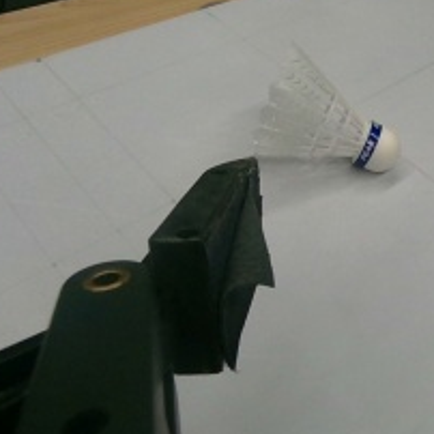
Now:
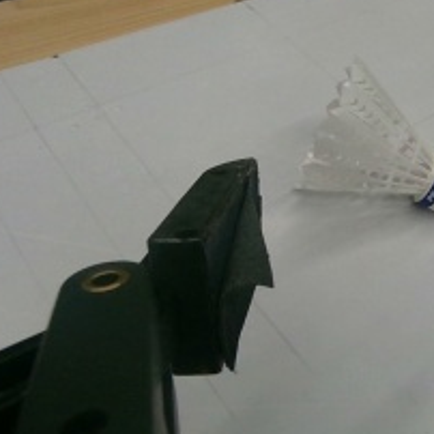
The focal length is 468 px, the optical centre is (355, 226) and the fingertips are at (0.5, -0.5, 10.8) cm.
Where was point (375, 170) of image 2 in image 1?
[316, 138]
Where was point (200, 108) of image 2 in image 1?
[168, 97]
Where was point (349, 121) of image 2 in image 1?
[295, 101]
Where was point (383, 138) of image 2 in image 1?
[324, 113]
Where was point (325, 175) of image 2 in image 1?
[274, 143]
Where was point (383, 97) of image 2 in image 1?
[323, 79]
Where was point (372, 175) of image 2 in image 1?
[314, 142]
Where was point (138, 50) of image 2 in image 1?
[112, 52]
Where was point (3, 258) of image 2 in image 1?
[4, 220]
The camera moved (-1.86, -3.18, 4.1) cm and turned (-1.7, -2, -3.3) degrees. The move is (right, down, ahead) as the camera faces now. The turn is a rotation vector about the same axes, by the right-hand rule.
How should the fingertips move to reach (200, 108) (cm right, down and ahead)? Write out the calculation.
Match in image 1: (168, 97)
Lens distortion: small
Without the rotation = (168, 97) rotated by (1.7, 2, 3.3) degrees = (193, 74)
Parallax in y = 74 - 108 = -34 px
Pixels from centre = 74 - 226 = -152 px
Depth = (focal length * move down - pixels from centre * move ahead) / parallax = (468 * (-3.18) - (-152) * 4.1) / (-34) = (-1488.24 - (-623.2)) / (-34) = -865.04 / (-34) = 25.4 cm
Right of the camera = (x - centre x) * depth / focal length = (200 - 355) * 25.4 / 468 = -8.4 cm
Down from the camera = (y - centre y) * depth / focal length = (108 - 226) * 25.4 / 468 = -6.4 cm
From the fingertips = (right, down, depth) - fingertips = (-8.4, -6.4, 25.4) - (0.5, -0.5, 10.8) = (-8.9, -5.9, 14.6) cm
Would closing now pinch that exact spot? no
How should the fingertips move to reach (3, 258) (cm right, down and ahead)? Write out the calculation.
Match in image 1: (4, 220)
Lens distortion: small
Without the rotation = (4, 220) rotated by (1.7, 2, 3.3) degrees = (30, 187)
Parallax in y = 187 - 258 = -71 px
Pixels from centre = 187 - 226 = -39 px
Depth = (focal length * move down - pixels from centre * move ahead) / parallax = (468 * (-3.18) - (-39) * 4.1) / (-71) = (-1488.24 - (-159.9)) / (-71) = -1328.34 / (-71) = 18.7 cm
Right of the camera = (x - centre x) * depth / focal length = (3 - 355) * 18.7 / 468 = -14.1 cm
Down from the camera = (y - centre y) * depth / focal length = (258 - 226) * 18.7 / 468 = 1.3 cm
From the fingertips = (right, down, depth) - fingertips = (-14.1, 1.3, 18.7) - (0.5, -0.5, 10.8) = (-14.6, 1.8, 7.9) cm
Would closing now pinch that exact spot? no
